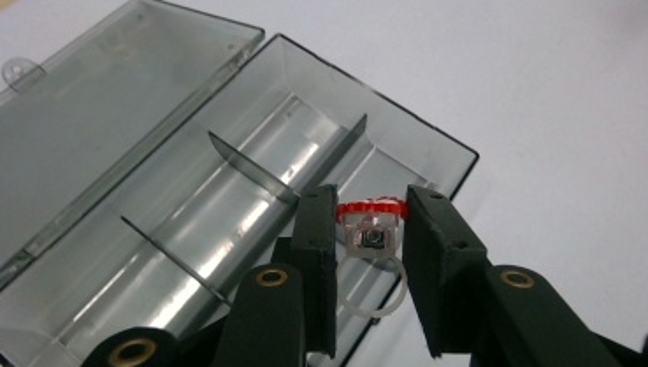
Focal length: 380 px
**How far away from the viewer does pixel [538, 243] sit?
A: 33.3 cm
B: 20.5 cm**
B

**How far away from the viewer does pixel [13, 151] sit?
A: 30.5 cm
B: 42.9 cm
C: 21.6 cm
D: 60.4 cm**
C

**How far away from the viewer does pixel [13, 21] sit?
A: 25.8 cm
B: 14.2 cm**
A

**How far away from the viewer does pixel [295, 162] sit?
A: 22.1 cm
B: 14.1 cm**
A

